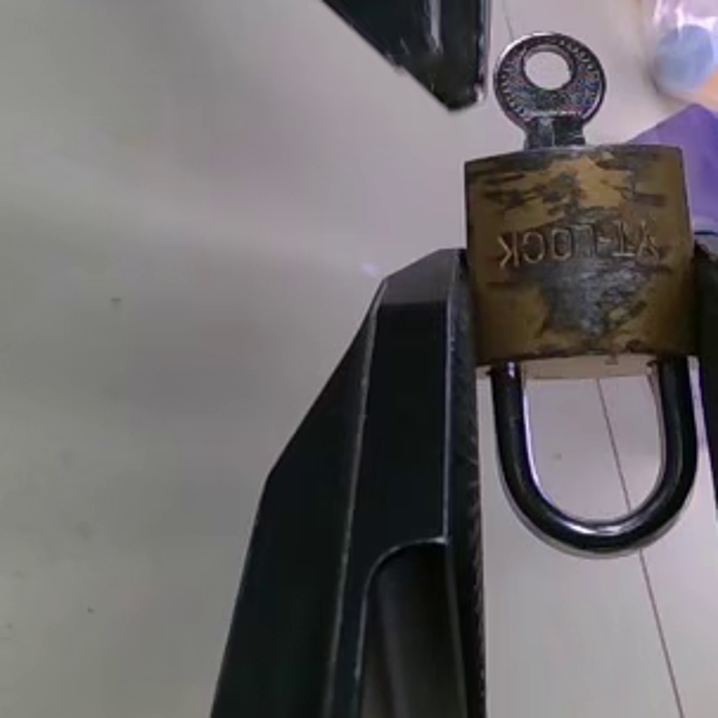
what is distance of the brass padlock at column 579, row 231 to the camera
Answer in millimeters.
96 millimeters.
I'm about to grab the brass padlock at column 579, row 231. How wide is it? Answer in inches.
0.9 inches.
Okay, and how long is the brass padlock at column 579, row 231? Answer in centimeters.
5.7 centimeters.
